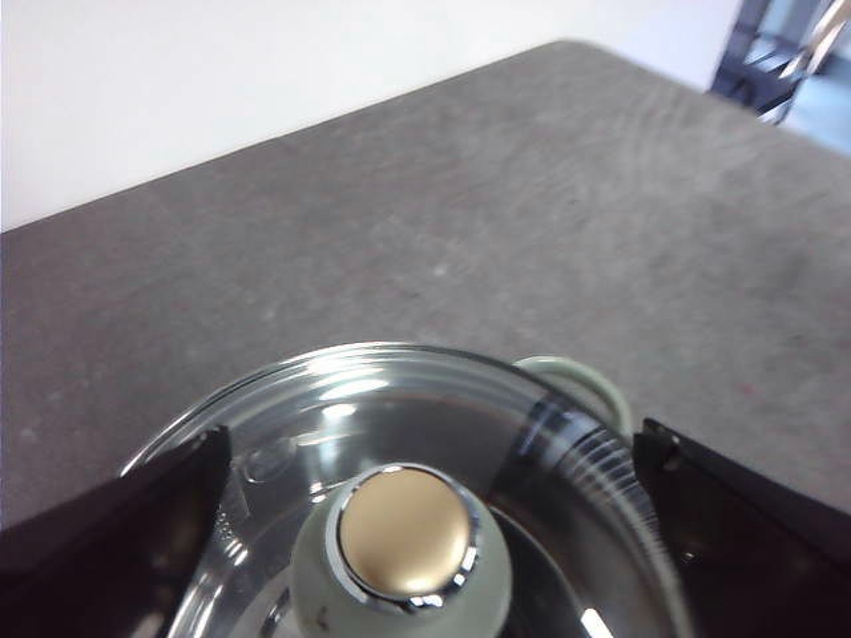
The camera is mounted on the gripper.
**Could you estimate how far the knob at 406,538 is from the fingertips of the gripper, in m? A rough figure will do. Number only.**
0.06

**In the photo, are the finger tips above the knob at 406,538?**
yes

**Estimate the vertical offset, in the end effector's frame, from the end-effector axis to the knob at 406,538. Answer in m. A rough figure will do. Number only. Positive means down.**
0.05

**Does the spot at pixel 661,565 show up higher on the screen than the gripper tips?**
no

